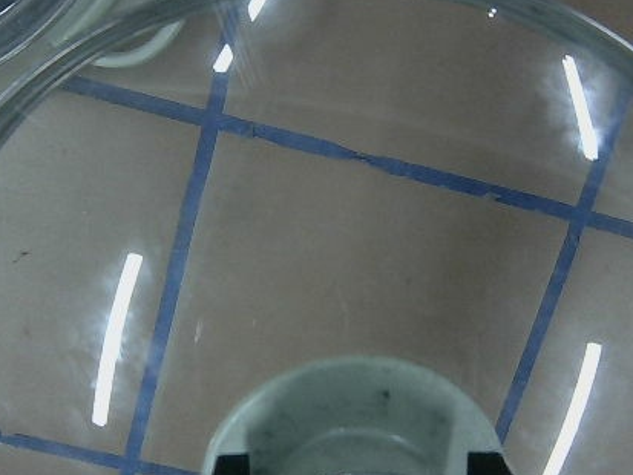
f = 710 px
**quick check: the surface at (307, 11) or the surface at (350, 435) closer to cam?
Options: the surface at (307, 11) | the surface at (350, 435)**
the surface at (350, 435)

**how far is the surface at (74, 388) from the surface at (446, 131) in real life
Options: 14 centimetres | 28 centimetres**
28 centimetres

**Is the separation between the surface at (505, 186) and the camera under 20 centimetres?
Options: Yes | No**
No

